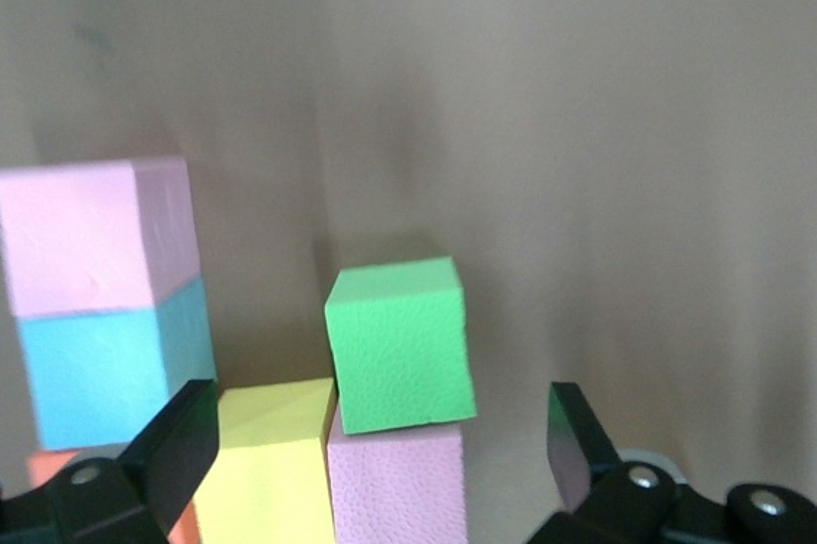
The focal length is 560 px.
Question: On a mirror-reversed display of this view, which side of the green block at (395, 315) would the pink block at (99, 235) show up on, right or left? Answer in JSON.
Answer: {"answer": "right"}

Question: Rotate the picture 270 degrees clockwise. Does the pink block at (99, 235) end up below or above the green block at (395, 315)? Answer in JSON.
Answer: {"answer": "below"}

